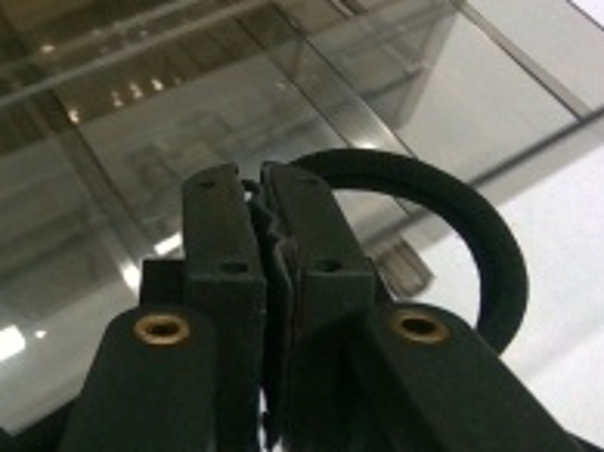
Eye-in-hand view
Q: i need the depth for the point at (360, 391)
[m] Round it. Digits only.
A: 0.08
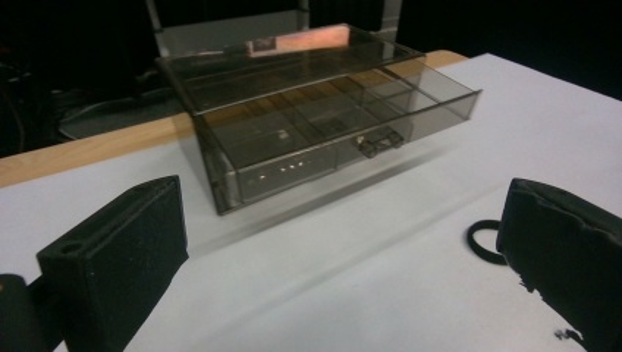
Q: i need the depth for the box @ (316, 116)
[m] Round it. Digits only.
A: 0.28
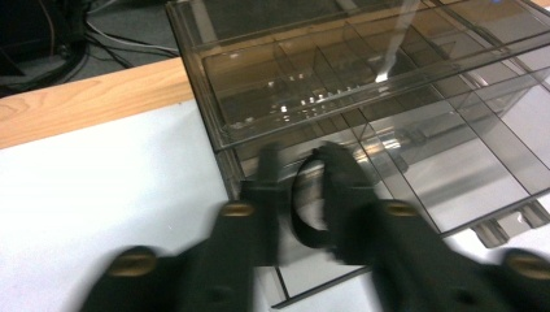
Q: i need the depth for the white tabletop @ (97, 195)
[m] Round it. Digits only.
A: 0.23
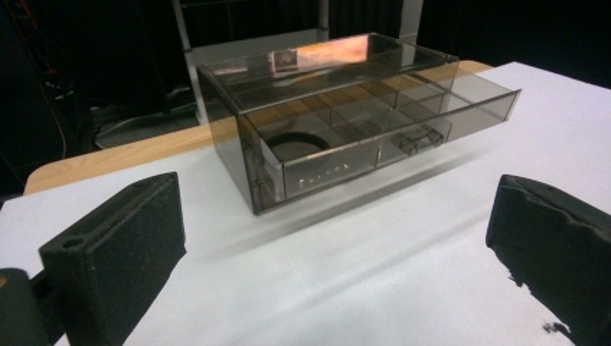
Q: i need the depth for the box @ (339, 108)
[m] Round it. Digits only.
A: 0.27
